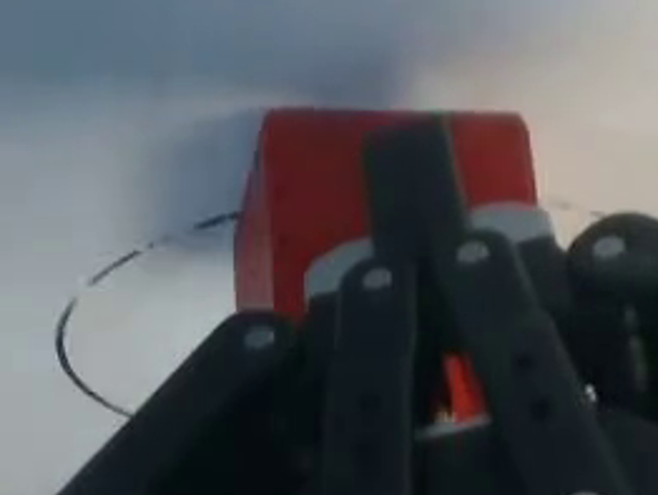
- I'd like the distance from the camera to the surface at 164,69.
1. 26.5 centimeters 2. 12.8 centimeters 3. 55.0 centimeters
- 1
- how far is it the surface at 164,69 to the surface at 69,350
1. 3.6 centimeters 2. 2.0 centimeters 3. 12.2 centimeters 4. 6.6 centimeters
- 3
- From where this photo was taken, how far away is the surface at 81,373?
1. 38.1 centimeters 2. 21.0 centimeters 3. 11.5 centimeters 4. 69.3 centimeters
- 1
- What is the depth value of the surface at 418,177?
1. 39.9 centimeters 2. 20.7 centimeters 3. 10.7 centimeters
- 2
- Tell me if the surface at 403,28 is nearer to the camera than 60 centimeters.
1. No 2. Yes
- 2
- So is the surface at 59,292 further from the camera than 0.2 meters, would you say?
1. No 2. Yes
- 2
